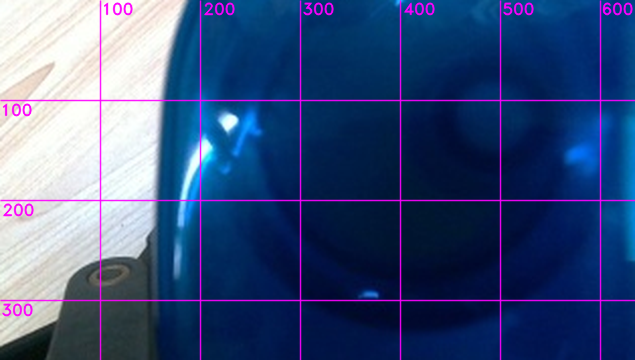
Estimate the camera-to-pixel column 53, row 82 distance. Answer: 8.1 inches.
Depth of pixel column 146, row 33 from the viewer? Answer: 8.1 inches.
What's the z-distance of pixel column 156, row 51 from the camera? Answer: 8.1 inches.
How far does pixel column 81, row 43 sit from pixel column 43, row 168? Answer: 2.5 inches.
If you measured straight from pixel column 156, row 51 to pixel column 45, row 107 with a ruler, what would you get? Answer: 2.4 inches.
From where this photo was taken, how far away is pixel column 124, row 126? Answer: 8.0 inches.
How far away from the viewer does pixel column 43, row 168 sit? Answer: 8.0 inches.
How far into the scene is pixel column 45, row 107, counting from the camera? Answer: 8.1 inches.
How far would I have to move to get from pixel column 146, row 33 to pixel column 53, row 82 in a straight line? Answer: 2.0 inches.
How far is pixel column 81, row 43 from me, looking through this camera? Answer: 8.2 inches.
